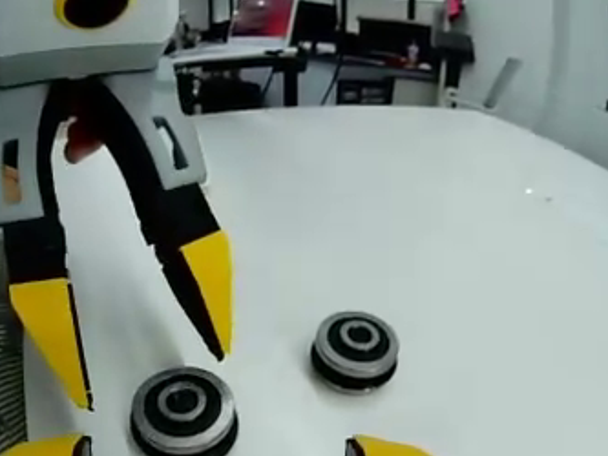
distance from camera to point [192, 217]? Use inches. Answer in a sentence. Point [192, 217] sits about 5.7 inches away.
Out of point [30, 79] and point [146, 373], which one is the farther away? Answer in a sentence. I'd go with point [146, 373].
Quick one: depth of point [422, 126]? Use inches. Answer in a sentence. It's about 28.9 inches away.
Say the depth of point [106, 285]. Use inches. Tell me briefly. Close to 8.5 inches.
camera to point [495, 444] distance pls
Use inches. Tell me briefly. 5.9 inches from the camera.
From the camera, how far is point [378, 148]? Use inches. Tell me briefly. Roughly 21.4 inches.
